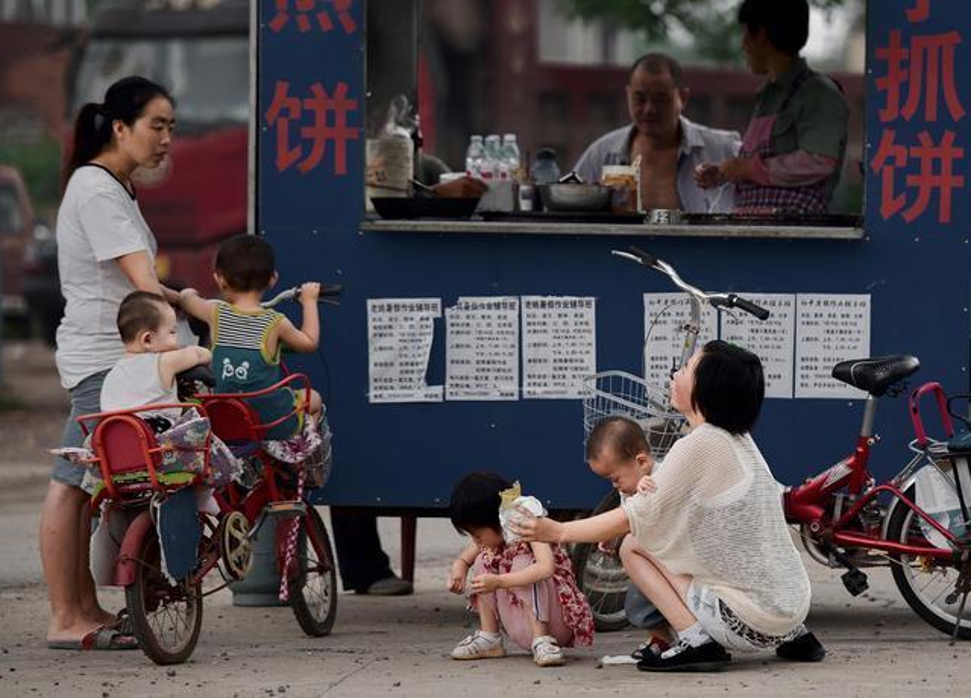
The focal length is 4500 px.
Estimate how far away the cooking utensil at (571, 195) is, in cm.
1605.7
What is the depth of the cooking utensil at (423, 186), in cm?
1677.0
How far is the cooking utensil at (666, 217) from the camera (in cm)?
1582.9
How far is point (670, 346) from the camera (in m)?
15.768
